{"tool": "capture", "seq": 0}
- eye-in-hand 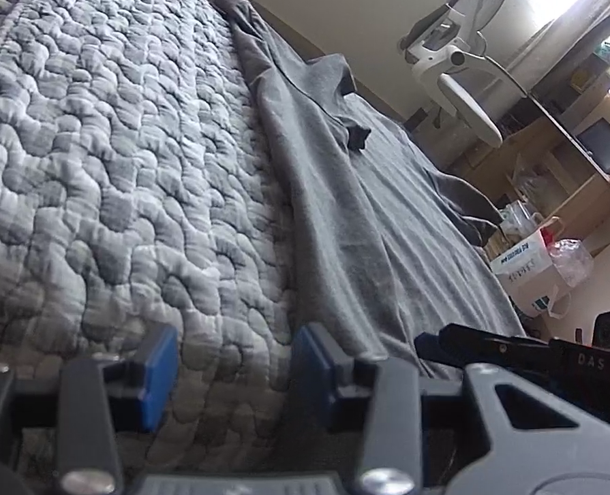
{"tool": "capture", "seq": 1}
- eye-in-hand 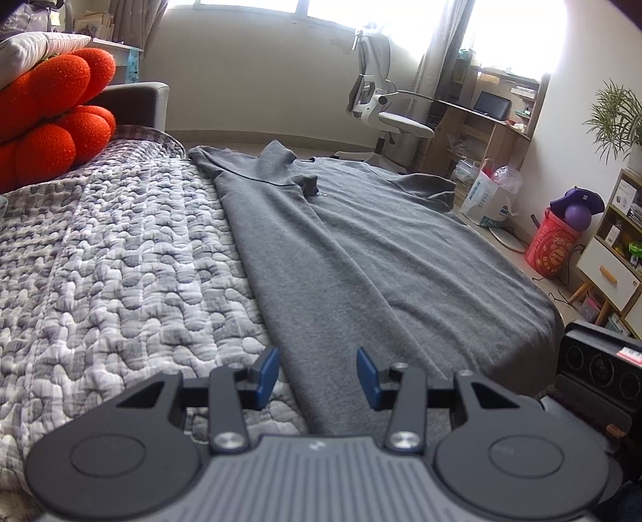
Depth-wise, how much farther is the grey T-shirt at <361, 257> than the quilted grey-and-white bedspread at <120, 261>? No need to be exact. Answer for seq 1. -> 8 cm
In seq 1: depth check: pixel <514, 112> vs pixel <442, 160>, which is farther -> pixel <442, 160>
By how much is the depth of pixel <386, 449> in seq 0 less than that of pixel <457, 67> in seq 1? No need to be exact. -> 188 cm
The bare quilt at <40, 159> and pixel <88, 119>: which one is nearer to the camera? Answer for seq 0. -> the bare quilt at <40, 159>
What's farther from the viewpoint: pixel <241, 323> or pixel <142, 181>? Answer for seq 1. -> pixel <142, 181>
